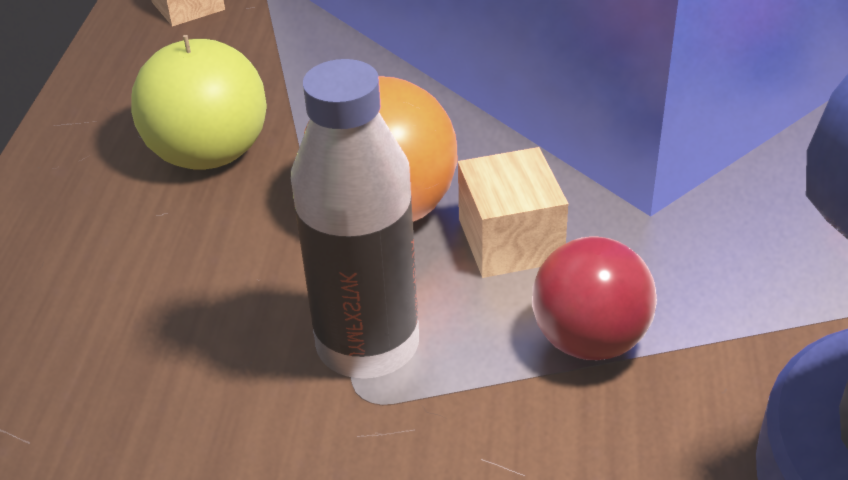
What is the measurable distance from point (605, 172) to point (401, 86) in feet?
0.411

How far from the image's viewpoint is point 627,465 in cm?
48.3

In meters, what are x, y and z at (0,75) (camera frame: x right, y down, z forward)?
(-0.850, -0.330, 2.259)

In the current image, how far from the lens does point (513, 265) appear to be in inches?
22.48

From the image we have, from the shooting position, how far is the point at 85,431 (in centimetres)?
50.8

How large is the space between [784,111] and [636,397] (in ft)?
0.739

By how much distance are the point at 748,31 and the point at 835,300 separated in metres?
0.142

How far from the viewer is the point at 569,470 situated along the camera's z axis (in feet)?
1.583

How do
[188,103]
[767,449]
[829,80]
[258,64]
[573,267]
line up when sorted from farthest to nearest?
1. [258,64]
2. [829,80]
3. [188,103]
4. [573,267]
5. [767,449]

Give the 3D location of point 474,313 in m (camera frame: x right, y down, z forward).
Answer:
(0.025, 0.036, 0.553)

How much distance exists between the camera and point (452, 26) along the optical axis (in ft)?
2.182

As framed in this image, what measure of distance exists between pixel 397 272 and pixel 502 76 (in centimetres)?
20.1

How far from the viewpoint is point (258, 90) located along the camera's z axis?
0.626 m

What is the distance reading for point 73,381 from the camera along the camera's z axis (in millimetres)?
531

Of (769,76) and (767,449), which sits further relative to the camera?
(769,76)

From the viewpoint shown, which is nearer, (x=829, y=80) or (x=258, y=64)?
(x=829, y=80)

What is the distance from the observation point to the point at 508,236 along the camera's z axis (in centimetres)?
55.7
